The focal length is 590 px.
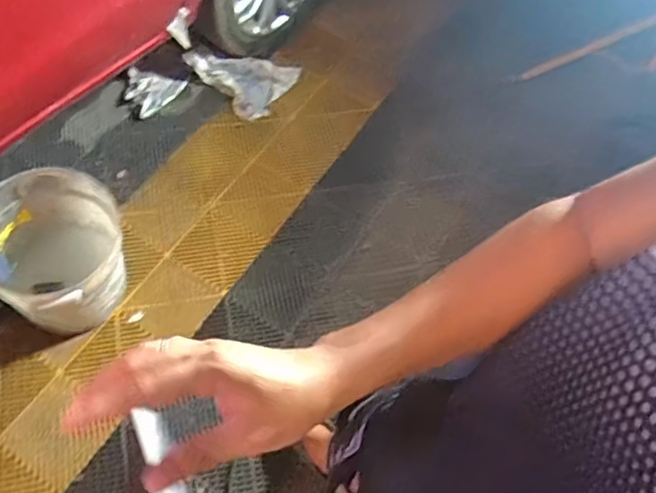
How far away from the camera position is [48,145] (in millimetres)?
1582

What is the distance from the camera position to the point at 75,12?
1.352 m

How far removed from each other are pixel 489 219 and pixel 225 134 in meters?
0.793

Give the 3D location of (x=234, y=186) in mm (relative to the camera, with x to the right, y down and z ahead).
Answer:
(-262, -166, 1624)

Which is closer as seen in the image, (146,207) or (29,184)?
(29,184)

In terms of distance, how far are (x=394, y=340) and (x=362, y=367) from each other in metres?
0.029

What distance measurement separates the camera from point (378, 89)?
5.826 feet

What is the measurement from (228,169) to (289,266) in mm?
343

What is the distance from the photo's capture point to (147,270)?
1.471 metres

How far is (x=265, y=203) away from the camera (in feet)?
5.284

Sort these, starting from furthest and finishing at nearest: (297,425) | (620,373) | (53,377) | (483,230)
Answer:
(483,230) > (53,377) > (297,425) > (620,373)

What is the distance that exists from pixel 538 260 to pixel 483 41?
1475mm

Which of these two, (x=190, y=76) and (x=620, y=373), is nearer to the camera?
(x=620, y=373)

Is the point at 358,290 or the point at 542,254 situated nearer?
the point at 542,254

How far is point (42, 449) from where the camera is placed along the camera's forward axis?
1.245 metres

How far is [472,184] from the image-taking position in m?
1.668

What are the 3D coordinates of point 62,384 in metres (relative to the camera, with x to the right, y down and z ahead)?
(-0.607, 0.316, 1.303)

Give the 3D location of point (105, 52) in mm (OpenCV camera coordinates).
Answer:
(-552, -480, 1423)

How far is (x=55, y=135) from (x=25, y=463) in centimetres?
85.9

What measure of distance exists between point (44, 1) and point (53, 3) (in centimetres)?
2.0

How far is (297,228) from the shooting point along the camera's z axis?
5.267 feet

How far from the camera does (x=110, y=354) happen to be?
1.367 m

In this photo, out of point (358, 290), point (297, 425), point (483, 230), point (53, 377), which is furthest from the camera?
point (483, 230)
